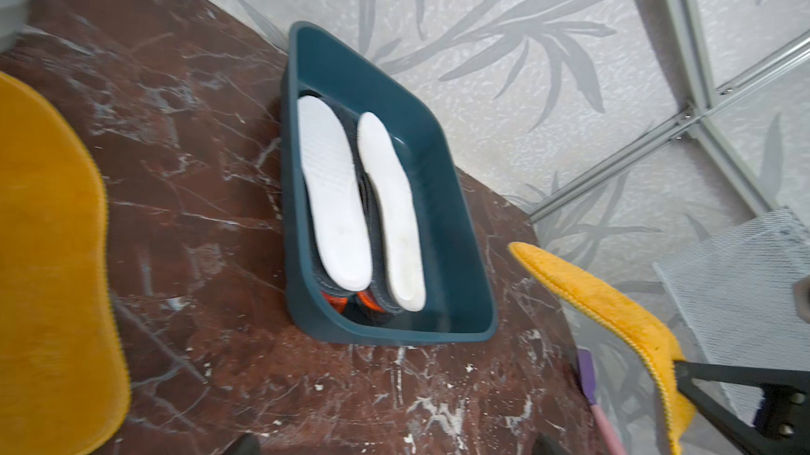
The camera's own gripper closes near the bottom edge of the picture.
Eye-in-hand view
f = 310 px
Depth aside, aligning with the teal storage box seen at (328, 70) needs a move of 9cm to the left and 13cm up.
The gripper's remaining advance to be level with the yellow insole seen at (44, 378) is 6cm.
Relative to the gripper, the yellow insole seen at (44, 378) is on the left.
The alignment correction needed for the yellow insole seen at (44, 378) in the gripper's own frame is 19cm to the left and 3cm down.
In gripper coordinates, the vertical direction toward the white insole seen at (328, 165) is up.
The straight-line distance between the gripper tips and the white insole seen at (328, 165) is 28cm.
